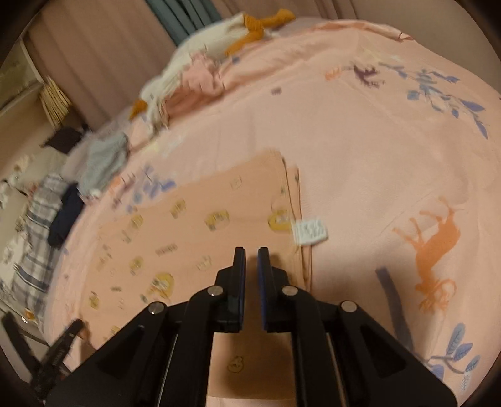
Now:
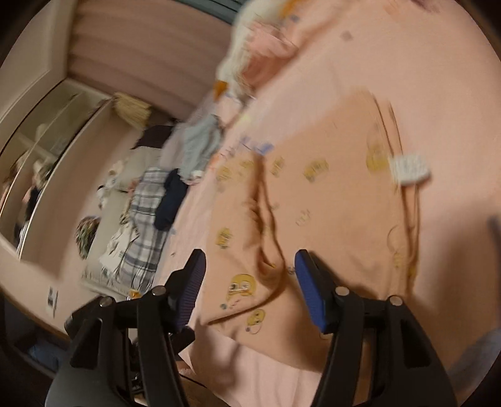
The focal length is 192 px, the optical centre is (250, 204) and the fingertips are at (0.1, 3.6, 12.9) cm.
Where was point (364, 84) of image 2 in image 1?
[277, 142]
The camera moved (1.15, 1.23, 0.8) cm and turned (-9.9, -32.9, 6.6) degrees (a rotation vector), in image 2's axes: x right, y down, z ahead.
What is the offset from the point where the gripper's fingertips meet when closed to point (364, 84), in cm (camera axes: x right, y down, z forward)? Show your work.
In image 1: (277, 142)
Lens distortion: too large to triangulate
Depth ≈ 15.6 cm
Right of the camera ≈ 12.9 cm
Down from the camera ≈ -13.6 cm
Offset = (right, down, depth) - fingertips = (12.9, -13.6, 15.6) - (0.1, 3.6, 12.9) = (12.8, -17.2, 2.7) cm
Is that point where the fingertips would close? no
